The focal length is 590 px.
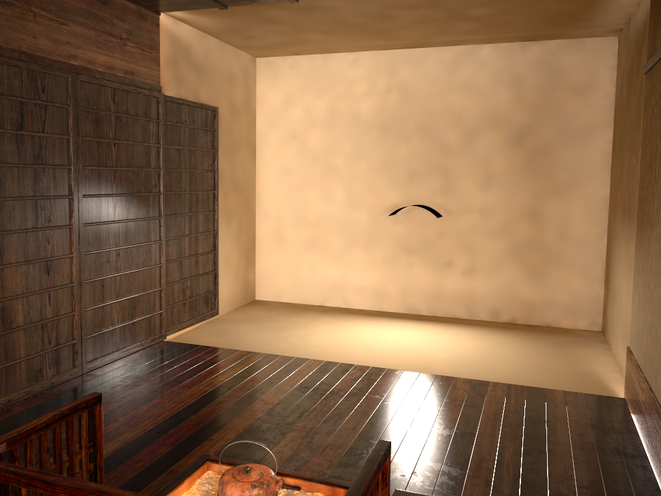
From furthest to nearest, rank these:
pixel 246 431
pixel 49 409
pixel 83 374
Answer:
pixel 83 374 > pixel 49 409 > pixel 246 431

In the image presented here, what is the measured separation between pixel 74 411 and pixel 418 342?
3340 millimetres

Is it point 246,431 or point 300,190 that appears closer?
point 246,431

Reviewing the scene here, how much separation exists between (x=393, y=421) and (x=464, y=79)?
357 centimetres

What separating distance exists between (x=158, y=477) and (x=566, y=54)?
4.79 metres

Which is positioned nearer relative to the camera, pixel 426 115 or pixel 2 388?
pixel 2 388

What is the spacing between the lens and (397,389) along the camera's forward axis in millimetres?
3840

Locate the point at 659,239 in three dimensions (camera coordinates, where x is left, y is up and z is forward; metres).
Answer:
(-1.65, 0.04, 2.98)

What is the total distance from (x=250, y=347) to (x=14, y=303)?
190cm

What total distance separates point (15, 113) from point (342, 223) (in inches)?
136

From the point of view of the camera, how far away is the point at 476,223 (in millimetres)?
5720

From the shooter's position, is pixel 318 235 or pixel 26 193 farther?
pixel 318 235

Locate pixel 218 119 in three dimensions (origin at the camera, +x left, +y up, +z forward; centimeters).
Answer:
(106, 122, 556)

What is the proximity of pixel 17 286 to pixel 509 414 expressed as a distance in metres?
2.97

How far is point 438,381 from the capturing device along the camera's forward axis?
13.1 feet

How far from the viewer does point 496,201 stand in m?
5.64

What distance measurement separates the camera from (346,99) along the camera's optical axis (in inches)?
237

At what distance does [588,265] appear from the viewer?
5433 mm

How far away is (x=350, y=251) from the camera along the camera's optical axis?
6180mm

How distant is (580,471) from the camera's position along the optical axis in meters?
2.80

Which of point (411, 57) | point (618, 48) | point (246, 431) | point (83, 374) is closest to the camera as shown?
point (246, 431)

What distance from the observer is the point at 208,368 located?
13.7 ft

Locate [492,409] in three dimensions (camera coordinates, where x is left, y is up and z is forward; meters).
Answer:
(-0.96, -0.95, 3.53)
